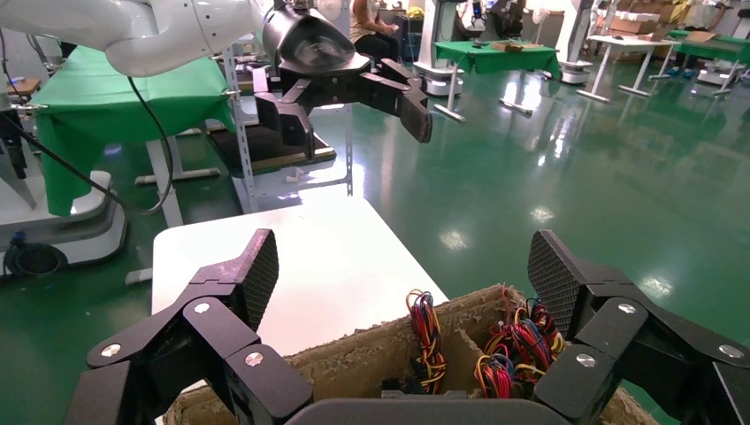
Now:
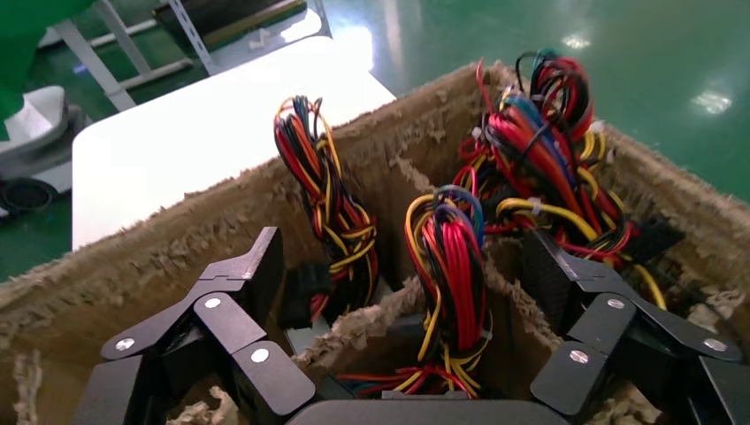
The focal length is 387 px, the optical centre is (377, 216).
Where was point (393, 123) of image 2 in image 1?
[459, 308]
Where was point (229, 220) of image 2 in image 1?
[374, 346]
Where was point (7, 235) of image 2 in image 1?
[2, 295]
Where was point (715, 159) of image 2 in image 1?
hidden
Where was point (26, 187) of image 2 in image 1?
[42, 253]
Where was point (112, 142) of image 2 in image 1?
[188, 247]
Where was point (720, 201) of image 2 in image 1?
hidden
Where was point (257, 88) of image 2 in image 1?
[310, 228]
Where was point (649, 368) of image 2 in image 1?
on the gripper
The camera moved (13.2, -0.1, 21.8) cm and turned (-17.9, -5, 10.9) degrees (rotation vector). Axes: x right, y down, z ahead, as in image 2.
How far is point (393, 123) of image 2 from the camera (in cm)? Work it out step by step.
Same point in image 1: (459, 308)
Lens distortion: small
Without the rotation = (459, 308) rotated by (17.9, 5, -10.9) degrees = (498, 166)
Shift in x = 498 - 393 = 105 px
Pixels from centre = 498 - 377 = 121 px
Depth = (focal length · move right - pixels from centre · move ahead) / shift = (387 · 13.2 - 121 · 21.8) / 105 = (5108.4 - 2637.8) / 105 = 2470.6 / 105 = 23.5 cm
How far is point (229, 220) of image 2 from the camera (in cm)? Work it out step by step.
Same point in image 1: (374, 346)
Lens distortion: small
Without the rotation = (374, 346) rotated by (17.9, 5, -10.9) degrees = (420, 217)
Shift in x = 420 - 229 = 191 px
Pixels from centre = 420 - 377 = 43 px
Depth = (focal length · move right - pixels from centre · move ahead) / shift = (387 · 13.2 - 43 · 21.8) / 191 = (5108.4 - 937.4) / 191 = 4171 / 191 = 21.8 cm
